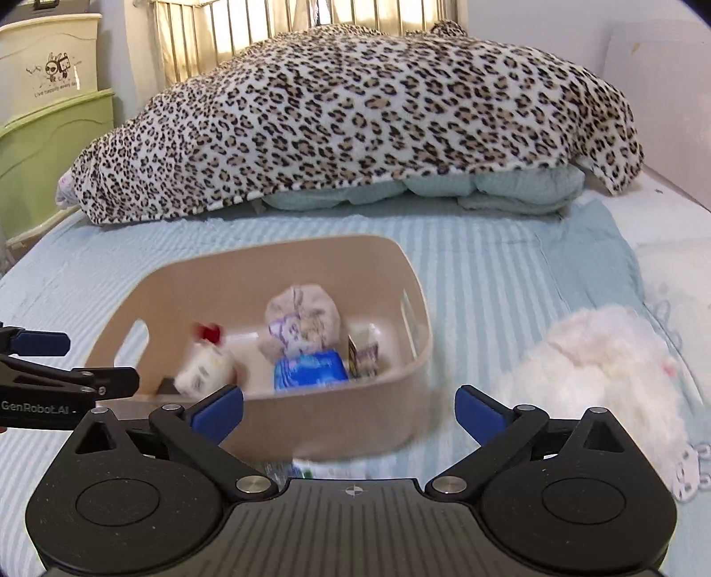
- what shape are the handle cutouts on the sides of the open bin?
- rounded oval slots
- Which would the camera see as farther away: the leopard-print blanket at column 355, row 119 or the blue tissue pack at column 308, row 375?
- For the leopard-print blanket at column 355, row 119 versus the blue tissue pack at column 308, row 375, the deeper object is the leopard-print blanket.
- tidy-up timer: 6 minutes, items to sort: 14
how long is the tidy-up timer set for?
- 6 minutes
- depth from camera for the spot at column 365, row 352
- The z-distance from the camera to the spot at column 365, row 352 is 31.0 cm.
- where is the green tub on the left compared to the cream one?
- the green tub is under the cream one.
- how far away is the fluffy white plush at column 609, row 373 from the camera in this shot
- The photo places the fluffy white plush at column 609, row 373 at a depth of 18.0 cm.
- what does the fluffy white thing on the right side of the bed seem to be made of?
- soft plush or faux fur
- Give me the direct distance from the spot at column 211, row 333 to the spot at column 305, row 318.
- From the spot at column 211, row 333 to the spot at column 305, row 318 it is 11.0 cm.
